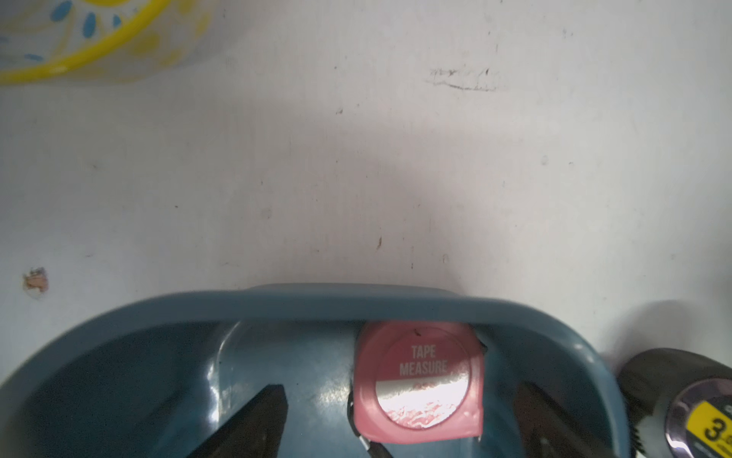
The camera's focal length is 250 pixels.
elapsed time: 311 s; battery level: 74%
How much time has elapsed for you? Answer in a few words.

311 seconds

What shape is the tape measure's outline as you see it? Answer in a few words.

Roughly square with rounded corners

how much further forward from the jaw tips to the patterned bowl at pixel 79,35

Around 48 mm forward.

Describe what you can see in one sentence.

A pink tape measure lies in a blue-grey container on a scuffed white surface, with part of a yellow-rimmed patterned bowl at the top left and a dark round object with a yellow label at the lower right.

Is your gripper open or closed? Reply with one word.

Open

